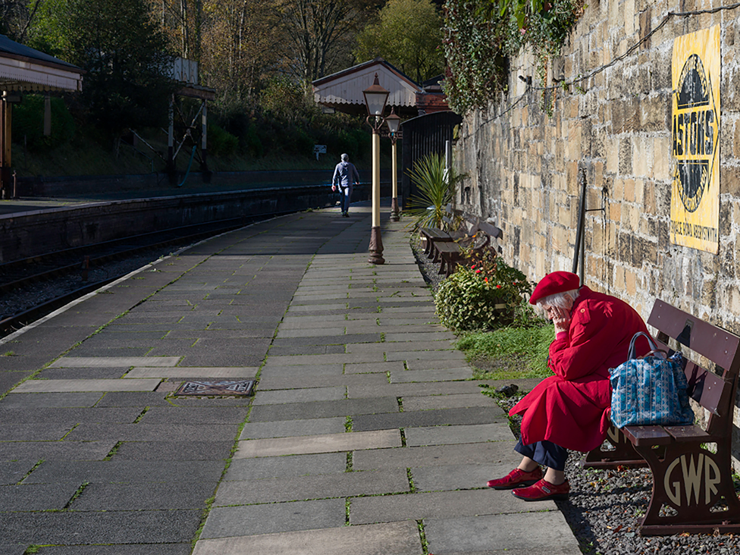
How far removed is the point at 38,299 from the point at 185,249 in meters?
3.04

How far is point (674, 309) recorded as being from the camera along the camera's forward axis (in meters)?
3.92

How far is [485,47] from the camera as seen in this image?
9953mm

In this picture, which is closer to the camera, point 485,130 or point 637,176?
point 637,176

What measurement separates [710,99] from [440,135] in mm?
16694

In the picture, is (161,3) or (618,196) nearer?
(618,196)

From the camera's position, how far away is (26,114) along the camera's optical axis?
84.7 feet

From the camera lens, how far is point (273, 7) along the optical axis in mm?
44844

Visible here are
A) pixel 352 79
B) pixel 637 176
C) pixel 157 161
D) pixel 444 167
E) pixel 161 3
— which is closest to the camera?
pixel 637 176

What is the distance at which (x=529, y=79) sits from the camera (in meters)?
8.12

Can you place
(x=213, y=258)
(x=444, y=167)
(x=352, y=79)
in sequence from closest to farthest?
(x=213, y=258), (x=444, y=167), (x=352, y=79)

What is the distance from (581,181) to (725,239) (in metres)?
2.44

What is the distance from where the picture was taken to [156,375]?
5848 millimetres

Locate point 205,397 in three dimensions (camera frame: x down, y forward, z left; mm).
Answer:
(809, 5320, 1111)

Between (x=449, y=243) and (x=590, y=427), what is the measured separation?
7.89 meters

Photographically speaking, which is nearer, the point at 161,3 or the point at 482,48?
the point at 482,48

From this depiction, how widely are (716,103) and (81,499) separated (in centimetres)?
358

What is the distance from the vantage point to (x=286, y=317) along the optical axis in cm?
802

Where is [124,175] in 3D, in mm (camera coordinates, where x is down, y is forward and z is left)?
(-3693, 28344, 8833)

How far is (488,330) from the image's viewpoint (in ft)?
23.2

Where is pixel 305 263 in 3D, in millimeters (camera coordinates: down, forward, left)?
(-211, 12148, 989)

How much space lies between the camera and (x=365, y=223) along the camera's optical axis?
19.4 metres

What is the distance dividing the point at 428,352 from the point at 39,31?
94.0 feet
